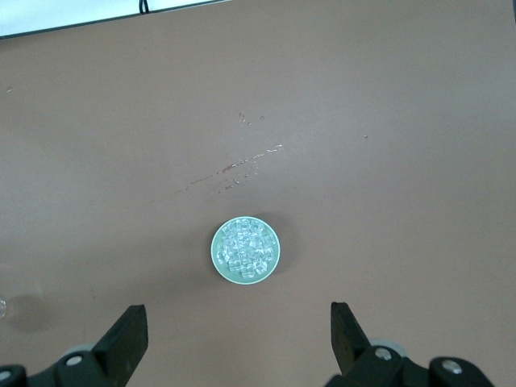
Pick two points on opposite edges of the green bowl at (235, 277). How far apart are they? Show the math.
Real span ≈ 13.6 cm
Edge pixels: (210, 250), (280, 250)
Span in the image = 280 - 210 = 70 px
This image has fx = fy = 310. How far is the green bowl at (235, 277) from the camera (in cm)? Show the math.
Distance from the camera = focal length · real span / span in the image = 310 · 13.6 / 70 = 60.2 cm
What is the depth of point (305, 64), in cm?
63.9
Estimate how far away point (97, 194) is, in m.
0.645
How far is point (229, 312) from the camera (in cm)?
66.9
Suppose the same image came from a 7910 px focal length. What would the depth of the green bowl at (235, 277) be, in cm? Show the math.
Distance from the camera = focal length · real span / span in the image = 7910 · 13.6 / 70 = 1536.8 cm
